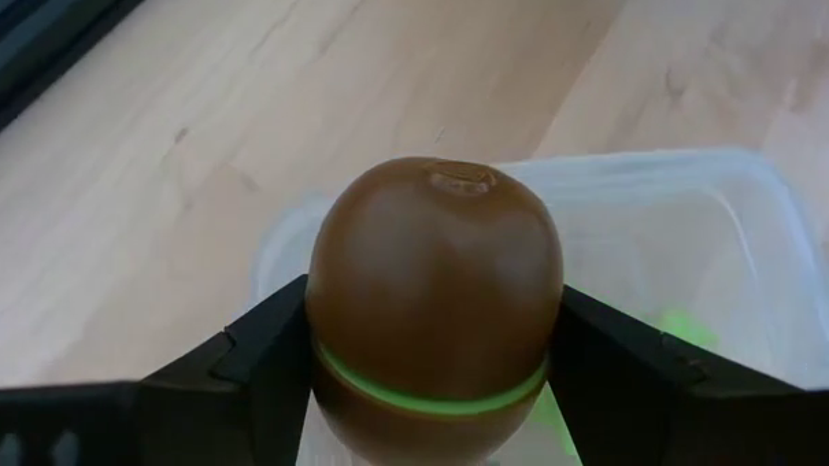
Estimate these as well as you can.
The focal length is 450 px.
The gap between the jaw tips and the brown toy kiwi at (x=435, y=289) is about 35 mm.
